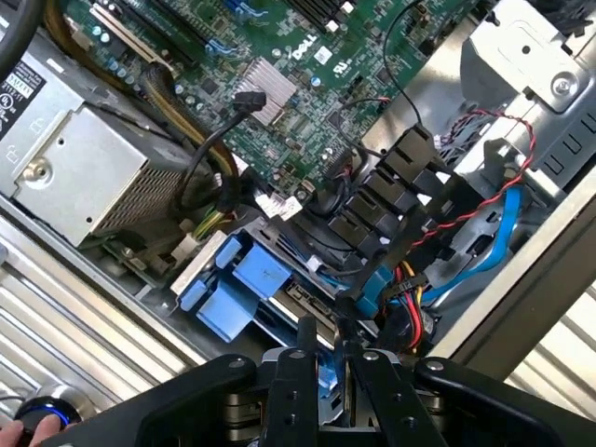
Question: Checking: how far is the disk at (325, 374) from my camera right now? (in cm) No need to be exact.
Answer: 23 cm

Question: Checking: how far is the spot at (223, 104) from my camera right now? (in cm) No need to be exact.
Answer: 34 cm

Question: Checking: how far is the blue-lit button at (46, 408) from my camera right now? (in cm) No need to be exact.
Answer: 35 cm

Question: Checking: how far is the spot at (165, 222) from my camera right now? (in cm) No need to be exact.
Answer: 30 cm

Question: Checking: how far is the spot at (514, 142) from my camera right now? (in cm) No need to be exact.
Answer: 26 cm

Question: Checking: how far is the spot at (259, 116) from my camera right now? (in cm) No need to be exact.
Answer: 33 cm

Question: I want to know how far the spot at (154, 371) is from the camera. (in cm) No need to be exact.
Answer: 38 cm

